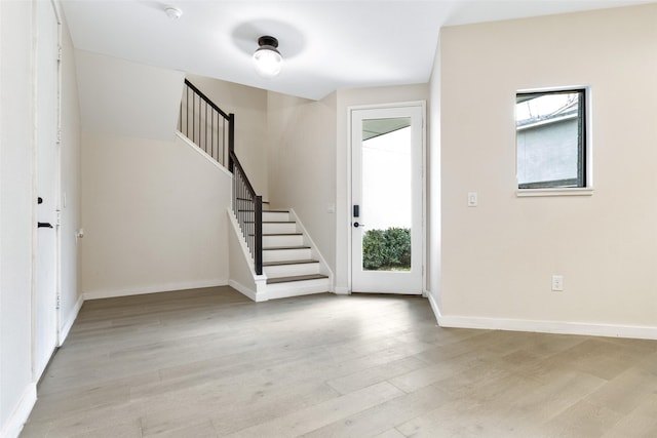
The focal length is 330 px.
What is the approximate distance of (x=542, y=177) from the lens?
9.75 feet

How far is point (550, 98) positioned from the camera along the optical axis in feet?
9.70

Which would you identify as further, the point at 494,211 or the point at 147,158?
the point at 147,158

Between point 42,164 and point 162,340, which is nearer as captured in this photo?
point 42,164

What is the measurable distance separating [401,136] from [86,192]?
4.04 m

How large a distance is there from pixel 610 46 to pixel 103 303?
5.73 m

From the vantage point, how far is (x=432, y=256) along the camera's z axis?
375 centimetres

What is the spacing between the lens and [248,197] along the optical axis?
479 centimetres

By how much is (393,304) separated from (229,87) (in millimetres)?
5139

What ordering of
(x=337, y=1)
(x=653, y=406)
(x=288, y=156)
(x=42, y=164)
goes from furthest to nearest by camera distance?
1. (x=288, y=156)
2. (x=337, y=1)
3. (x=42, y=164)
4. (x=653, y=406)

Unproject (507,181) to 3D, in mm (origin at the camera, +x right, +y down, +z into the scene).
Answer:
(1597, -339, 2914)

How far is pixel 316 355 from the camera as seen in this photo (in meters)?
2.37

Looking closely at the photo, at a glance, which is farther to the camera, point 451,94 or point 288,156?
point 288,156

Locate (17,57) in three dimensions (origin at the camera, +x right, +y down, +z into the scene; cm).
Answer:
(-150, -78, 158)

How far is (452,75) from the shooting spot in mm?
3027

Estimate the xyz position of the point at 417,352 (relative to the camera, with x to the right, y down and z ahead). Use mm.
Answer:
(654, 983, 2408)

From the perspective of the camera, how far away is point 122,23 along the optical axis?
2863 mm

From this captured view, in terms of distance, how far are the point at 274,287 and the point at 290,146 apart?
8.46ft

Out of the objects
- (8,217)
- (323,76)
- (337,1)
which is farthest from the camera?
(323,76)

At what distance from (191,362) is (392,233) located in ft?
9.04

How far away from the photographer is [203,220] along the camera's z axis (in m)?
4.86

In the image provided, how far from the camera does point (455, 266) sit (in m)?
3.03

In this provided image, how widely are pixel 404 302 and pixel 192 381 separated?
2553mm
